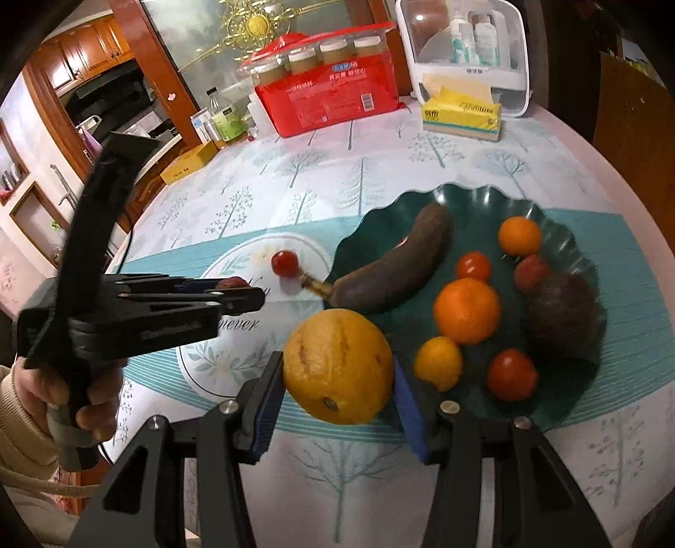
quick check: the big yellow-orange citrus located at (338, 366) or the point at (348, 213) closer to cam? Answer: the big yellow-orange citrus located at (338, 366)
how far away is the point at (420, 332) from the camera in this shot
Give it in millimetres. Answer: Its depth is about 186 millimetres.
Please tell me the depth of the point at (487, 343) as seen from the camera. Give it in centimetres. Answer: The depth is 16.3 centimetres.
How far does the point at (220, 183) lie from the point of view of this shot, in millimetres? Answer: The depth is 472 millimetres.
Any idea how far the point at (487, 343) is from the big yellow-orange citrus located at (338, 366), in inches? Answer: That's roughly 4.9 inches.
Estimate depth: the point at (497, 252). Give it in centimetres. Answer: The depth is 20.0 centimetres.
